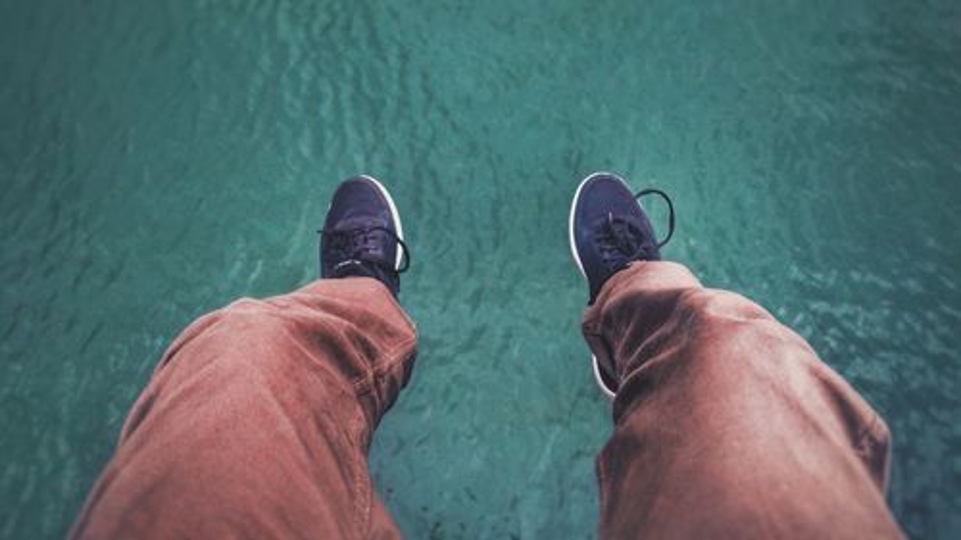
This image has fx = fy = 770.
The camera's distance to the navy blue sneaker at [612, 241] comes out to 38.1 inches.
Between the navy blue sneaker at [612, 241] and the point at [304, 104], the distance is 18.8 inches.
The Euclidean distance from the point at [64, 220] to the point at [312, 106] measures 14.2 inches.
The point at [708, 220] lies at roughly 41.3 inches from the camera.
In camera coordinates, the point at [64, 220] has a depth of 40.1 inches.
